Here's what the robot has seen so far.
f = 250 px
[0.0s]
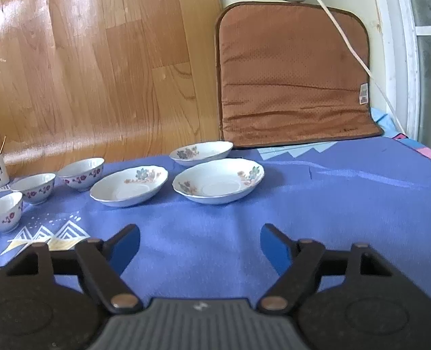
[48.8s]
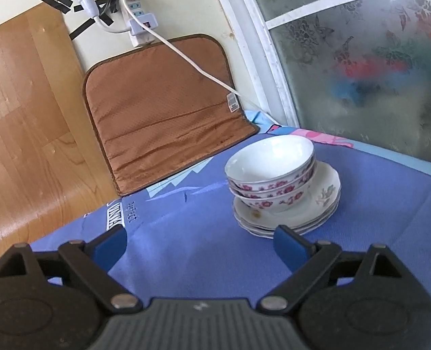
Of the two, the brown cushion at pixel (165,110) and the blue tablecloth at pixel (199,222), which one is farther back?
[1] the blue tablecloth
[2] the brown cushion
[2] the brown cushion
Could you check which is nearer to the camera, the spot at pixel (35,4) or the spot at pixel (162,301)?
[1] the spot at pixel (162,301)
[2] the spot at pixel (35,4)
[1] the spot at pixel (162,301)
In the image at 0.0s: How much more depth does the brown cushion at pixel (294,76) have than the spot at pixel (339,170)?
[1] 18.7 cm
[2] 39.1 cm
[1] 18.7 cm
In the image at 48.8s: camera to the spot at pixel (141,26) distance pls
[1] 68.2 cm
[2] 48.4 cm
[2] 48.4 cm
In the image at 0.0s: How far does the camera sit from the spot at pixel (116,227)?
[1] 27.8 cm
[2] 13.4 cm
[1] 27.8 cm
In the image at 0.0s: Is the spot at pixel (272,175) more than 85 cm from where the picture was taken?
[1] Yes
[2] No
[2] No
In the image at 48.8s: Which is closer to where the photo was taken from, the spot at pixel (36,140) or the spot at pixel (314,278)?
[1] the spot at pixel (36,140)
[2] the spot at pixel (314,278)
[2] the spot at pixel (314,278)
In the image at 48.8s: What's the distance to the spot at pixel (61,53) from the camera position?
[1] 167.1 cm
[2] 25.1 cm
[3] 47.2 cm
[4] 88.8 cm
[3] 47.2 cm
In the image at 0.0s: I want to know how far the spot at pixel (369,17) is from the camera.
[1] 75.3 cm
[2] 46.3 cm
[2] 46.3 cm
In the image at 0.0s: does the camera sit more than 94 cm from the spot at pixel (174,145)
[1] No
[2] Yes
[1] No
